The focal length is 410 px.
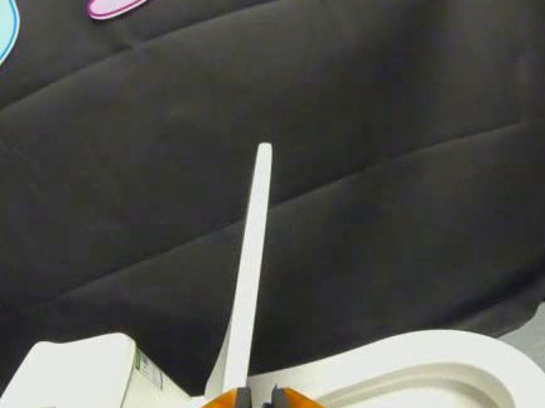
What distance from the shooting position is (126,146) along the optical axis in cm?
65.8

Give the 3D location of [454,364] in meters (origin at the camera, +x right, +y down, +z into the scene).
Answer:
(0.251, 0.247, 0.486)

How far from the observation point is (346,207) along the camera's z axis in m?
0.766

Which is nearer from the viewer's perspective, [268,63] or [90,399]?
[90,399]

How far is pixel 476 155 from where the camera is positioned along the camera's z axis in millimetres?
786

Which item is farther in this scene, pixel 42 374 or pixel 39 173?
pixel 39 173

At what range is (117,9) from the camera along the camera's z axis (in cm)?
58.3

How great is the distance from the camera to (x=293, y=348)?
85.0cm

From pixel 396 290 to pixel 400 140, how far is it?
0.371 m

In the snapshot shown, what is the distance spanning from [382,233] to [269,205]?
9.54 inches

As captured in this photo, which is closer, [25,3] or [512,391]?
[512,391]

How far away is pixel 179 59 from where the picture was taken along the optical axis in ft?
2.074

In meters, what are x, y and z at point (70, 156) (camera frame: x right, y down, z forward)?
(-0.342, -0.097, 0.641)

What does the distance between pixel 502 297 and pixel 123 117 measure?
1013 mm

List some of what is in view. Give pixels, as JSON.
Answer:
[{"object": "white toilet lid", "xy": [251, 266]}]

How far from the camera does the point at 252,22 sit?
2.073 ft

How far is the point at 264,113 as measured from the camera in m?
0.686

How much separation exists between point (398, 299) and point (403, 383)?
35.7 centimetres
